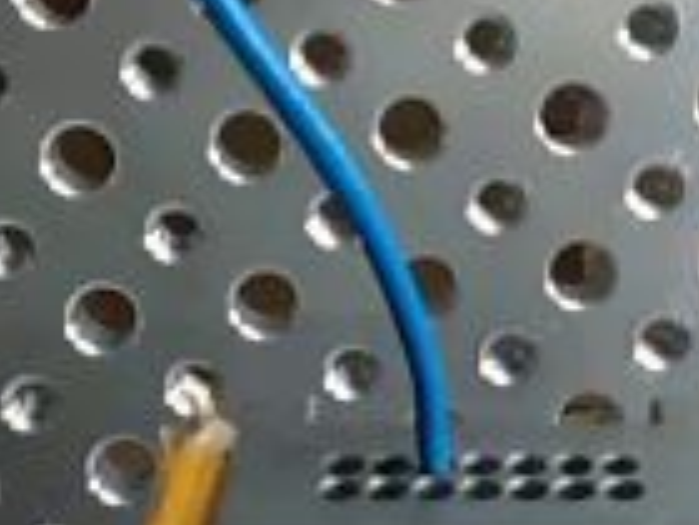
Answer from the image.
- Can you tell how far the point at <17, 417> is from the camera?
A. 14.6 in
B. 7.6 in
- B
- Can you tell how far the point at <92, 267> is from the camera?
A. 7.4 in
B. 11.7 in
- A
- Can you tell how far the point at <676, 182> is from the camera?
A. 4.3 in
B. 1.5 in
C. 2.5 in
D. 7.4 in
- D
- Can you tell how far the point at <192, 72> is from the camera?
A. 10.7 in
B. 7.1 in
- B
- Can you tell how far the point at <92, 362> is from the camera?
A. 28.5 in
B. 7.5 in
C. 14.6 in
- B
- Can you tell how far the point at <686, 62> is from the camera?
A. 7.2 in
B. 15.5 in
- A
